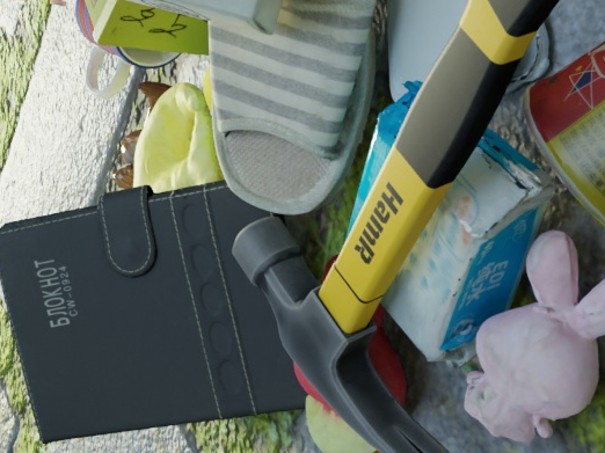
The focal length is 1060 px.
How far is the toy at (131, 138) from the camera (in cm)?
89.6
